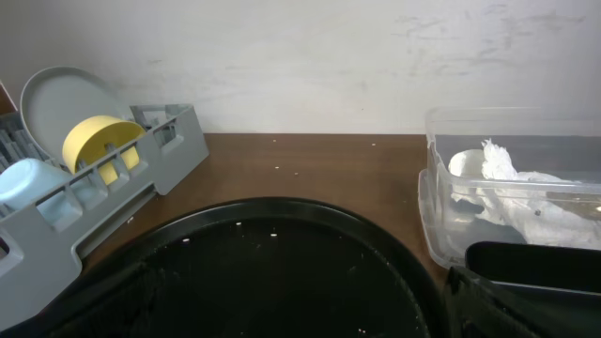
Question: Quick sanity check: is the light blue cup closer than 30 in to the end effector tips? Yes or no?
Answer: yes

